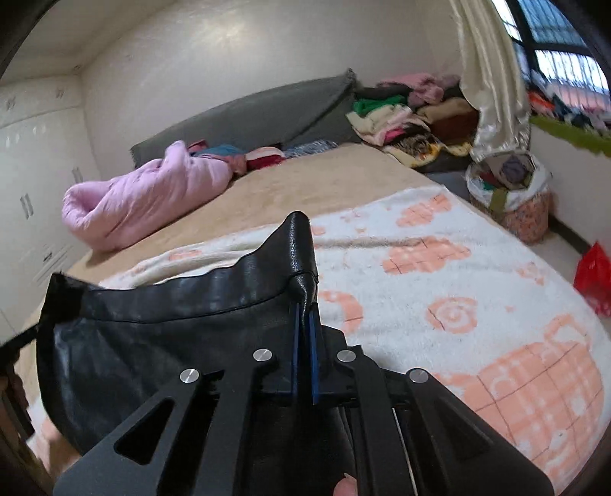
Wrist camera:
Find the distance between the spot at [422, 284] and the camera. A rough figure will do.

About 11 inches from the camera.

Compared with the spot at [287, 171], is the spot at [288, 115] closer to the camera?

No.

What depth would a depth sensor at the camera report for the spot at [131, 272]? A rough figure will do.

The camera is 20 inches from the spot at [131, 272].

